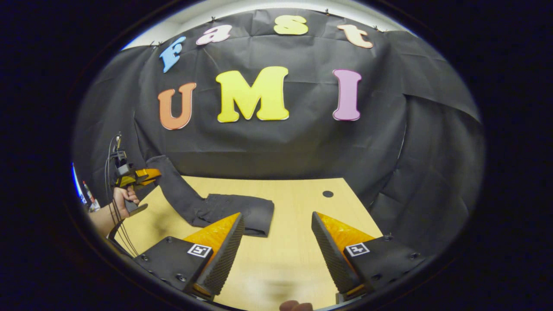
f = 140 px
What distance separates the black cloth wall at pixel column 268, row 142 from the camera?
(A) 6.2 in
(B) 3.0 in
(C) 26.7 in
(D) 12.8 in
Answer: C
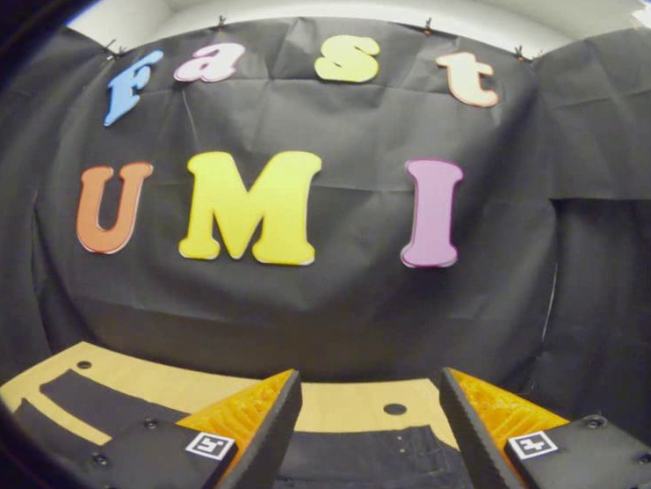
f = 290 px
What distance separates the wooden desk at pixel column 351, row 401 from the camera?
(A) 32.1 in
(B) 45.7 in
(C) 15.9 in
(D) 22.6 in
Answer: D
